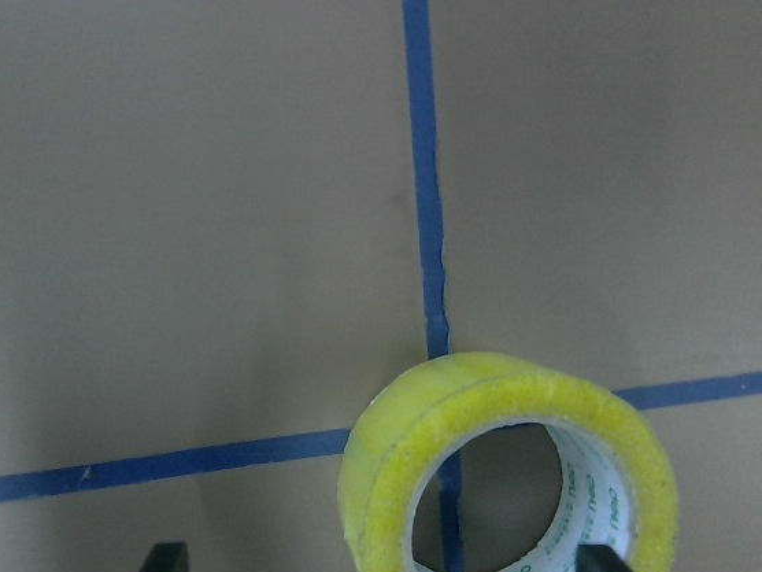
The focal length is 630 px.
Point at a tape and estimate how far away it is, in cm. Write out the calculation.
Pixel: (617, 501)
Edge pixels: (340, 505), (676, 505)
Span in the image = 676 - 340 = 336 px
Physical span ≈ 11.2 cm
Depth = focal length × physical span / span in the image = 630 × 11.2 / 336 = 21.0 cm
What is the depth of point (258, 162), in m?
0.230
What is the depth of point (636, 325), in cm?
25.3
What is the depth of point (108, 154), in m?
0.224
